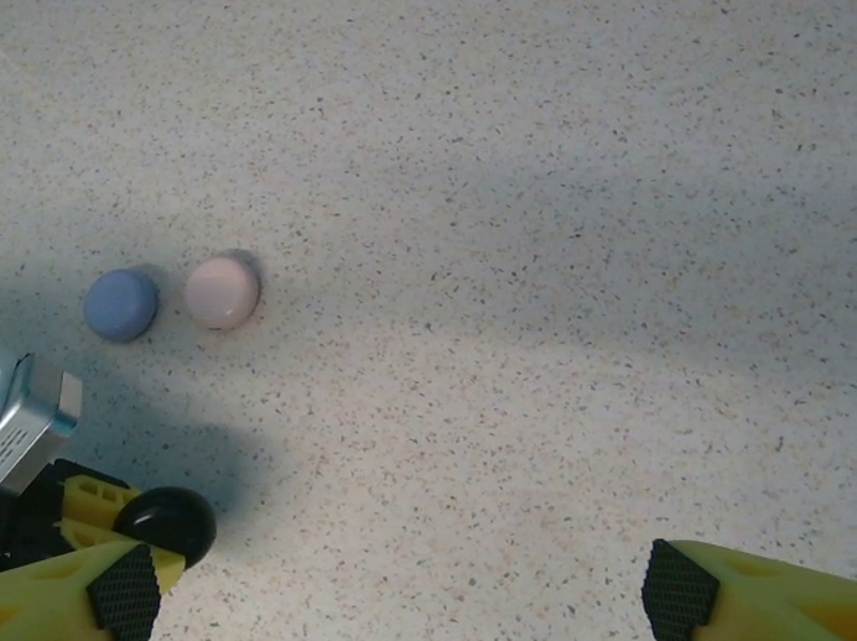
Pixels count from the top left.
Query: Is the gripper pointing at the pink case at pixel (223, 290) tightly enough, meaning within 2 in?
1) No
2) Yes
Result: 1)
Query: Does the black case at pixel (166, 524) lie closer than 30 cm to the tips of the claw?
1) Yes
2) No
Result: 1)
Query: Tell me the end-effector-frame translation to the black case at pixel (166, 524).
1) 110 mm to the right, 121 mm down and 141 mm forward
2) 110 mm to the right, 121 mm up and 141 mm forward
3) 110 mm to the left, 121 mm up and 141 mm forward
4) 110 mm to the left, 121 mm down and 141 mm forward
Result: 4)
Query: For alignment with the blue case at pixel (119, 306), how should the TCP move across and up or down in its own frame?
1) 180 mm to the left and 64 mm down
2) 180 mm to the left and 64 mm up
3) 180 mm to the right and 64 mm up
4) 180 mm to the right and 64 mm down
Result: 1)
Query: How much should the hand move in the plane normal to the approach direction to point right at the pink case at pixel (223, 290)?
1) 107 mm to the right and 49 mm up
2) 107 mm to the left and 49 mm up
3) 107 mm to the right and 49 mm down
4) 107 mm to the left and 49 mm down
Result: 4)
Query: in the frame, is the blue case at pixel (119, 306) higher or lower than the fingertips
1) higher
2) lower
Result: 1)
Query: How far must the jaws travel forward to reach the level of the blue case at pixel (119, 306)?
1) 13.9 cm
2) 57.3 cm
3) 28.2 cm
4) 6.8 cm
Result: 3)
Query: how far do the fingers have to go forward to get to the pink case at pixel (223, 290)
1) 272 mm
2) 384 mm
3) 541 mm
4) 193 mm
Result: 1)
